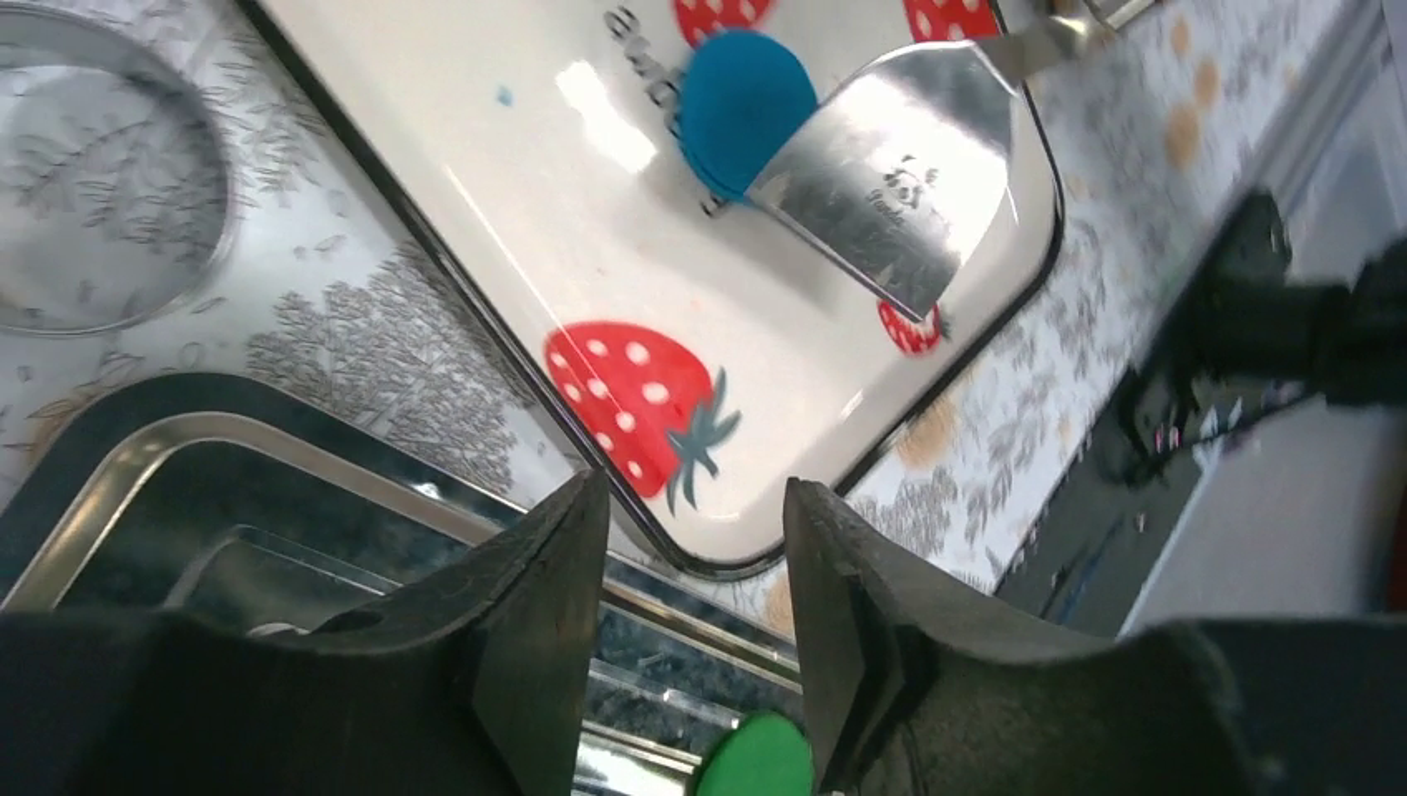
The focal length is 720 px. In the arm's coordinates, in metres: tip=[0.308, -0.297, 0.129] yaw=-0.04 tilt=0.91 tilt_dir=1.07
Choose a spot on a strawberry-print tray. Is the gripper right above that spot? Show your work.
Strawberry-print tray: at (725, 368)
Spot straight below the gripper: (534, 433)
Offset right in the picture ~ 0.076 m
Offset up in the picture ~ 0.021 m
Picture right, in the arm's axes = (cos(yaw), sin(yaw)) = (cos(-0.04), sin(-0.04)) = (0.999, -0.040)
Picture up, in the arm's axes = (-sin(yaw), cos(yaw)) = (0.040, 0.999)
Move = offset right * picture right + offset up * picture up = 0.076 * (0.999, -0.040) + 0.021 * (0.040, 0.999) = (0.077, 0.018) m
New position = tip + move = (0.308, -0.297) + (0.077, 0.018) = (0.385, -0.279) m
Distance to move = sqrt(0.077**2 + 0.018**2) = 0.079 m
Lined up (within 0.02 m)? 0.079 >= 0.02, so no
